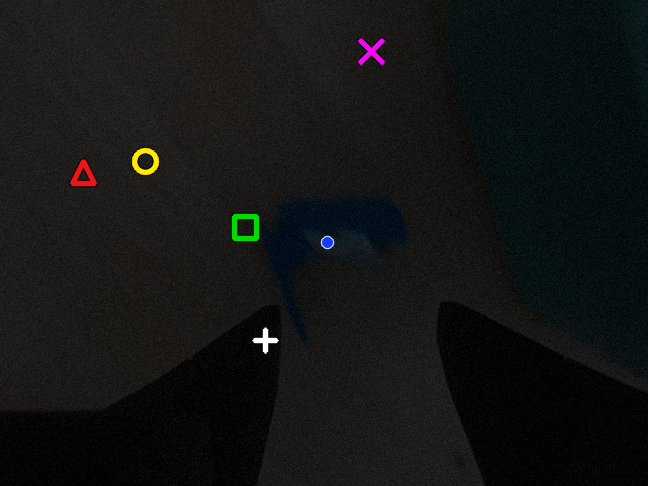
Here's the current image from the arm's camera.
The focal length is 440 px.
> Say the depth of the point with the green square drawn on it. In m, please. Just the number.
0.138
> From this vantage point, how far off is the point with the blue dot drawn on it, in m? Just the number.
0.133
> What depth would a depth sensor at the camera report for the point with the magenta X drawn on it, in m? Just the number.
0.143
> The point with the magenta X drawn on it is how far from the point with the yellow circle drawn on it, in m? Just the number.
0.080
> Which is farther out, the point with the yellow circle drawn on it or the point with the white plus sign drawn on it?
point with the yellow circle drawn on it
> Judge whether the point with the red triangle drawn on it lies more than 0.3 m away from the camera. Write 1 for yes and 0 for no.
0
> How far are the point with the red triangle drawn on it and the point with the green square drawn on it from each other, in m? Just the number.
0.051
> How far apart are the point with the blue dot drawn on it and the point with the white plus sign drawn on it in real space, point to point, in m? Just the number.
0.054
